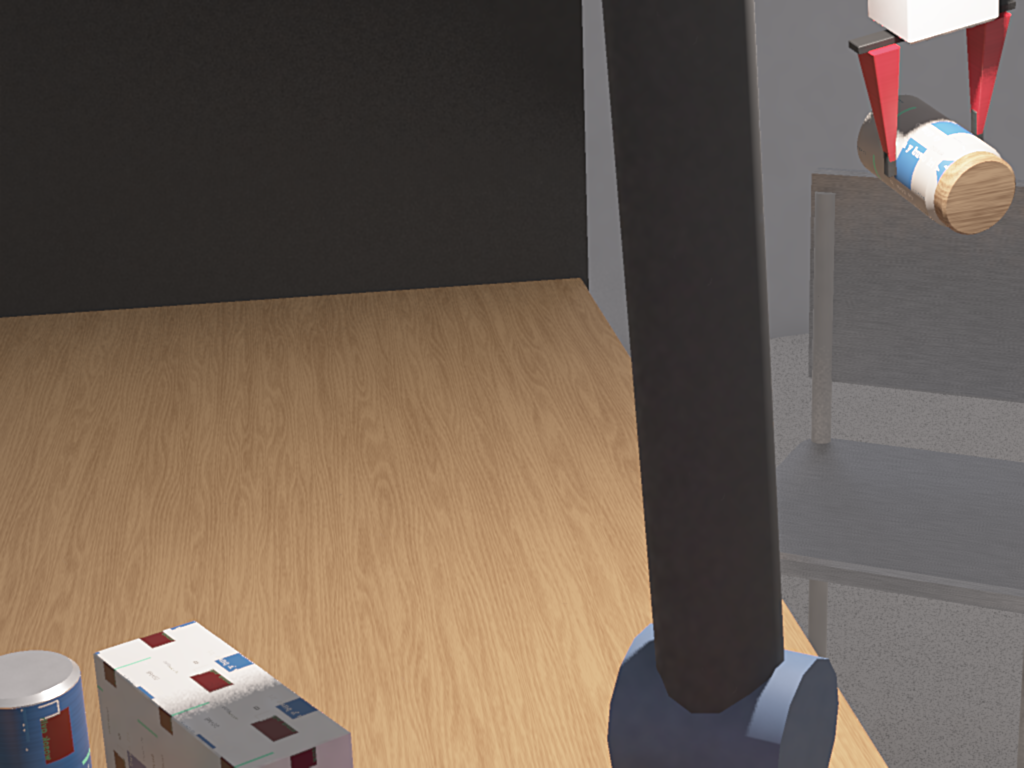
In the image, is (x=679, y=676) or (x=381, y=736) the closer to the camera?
(x=679, y=676)

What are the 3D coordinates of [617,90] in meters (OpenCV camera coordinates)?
(0.053, -0.148, 0.926)

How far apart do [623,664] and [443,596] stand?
0.442 metres

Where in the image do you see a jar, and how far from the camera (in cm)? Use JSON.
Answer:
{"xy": [941, 168], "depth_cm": 128.0}

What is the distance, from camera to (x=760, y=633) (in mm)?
1045

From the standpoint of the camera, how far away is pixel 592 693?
1.352 m

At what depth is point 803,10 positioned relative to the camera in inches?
172.76

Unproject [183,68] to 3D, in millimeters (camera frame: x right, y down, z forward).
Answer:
(-411, -395, 2299)

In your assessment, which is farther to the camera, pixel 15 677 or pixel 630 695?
pixel 15 677

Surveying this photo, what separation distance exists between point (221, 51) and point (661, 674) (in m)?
1.426

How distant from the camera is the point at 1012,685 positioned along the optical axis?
2864 millimetres

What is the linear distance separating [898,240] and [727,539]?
5.063 ft

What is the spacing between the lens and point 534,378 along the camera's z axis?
2054mm

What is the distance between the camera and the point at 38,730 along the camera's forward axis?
1150 mm

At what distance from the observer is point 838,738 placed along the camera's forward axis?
4.190 feet

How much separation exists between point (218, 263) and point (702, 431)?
4.894ft

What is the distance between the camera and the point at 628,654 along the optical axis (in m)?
1.101

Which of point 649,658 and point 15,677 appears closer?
point 649,658
